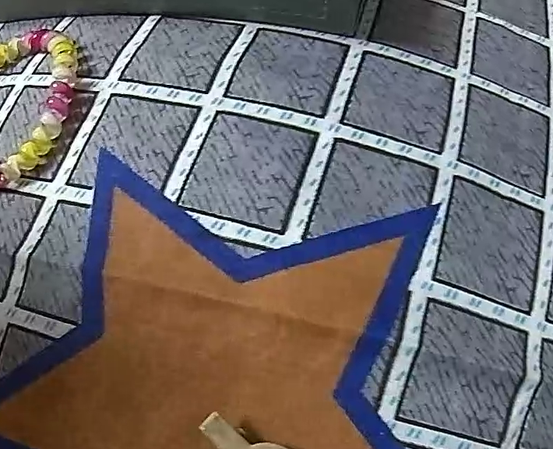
Does the camera see the surface at [64, 125] from a shorter distance than the surface at [104, 448]? no
camera to the surface at [36, 356] distance pls 125 millimetres
Nearer to camera: the surface at [276, 225], or the surface at [305, 422]? the surface at [305, 422]
Compute the depth of the surface at [254, 264] in camera coordinates. 135 millimetres
What depth would a depth sensor at the camera report for the surface at [432, 252]? 138 millimetres
